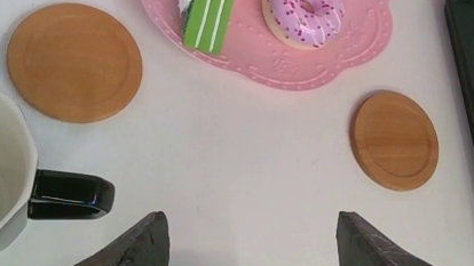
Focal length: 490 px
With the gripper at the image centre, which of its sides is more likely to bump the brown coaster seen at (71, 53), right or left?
left
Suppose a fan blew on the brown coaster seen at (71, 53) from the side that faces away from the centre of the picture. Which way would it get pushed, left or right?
right
